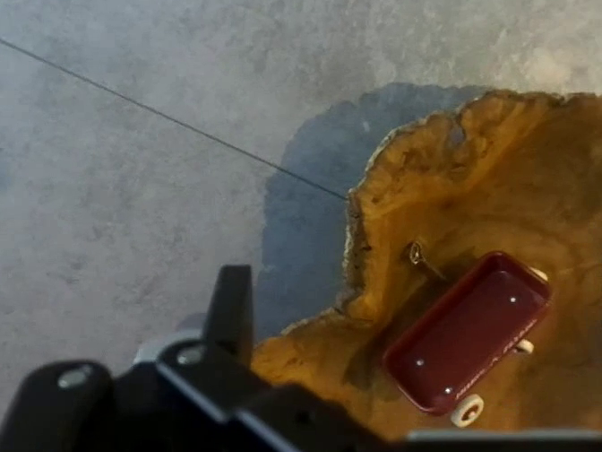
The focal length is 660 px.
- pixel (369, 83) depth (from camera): 0.377 m.
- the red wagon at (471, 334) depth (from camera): 0.377 m.
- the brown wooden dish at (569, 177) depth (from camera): 0.384 m.
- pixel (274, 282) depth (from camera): 0.392 m.
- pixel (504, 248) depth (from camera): 0.407 m.
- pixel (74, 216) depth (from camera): 0.359 m.
